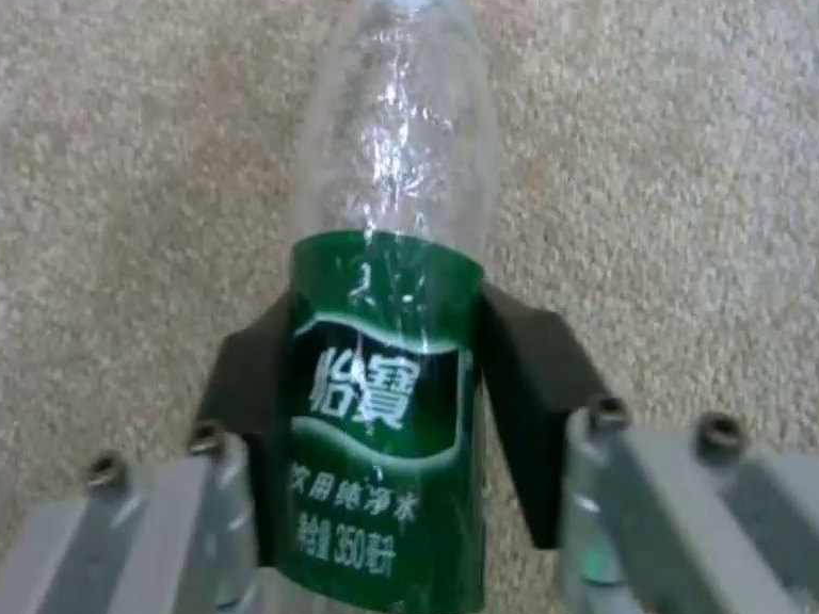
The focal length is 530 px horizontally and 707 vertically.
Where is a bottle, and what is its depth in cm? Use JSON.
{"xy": [380, 543], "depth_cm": 10.0}
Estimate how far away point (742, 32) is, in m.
0.189
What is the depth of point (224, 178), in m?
0.170
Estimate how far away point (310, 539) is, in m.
0.102
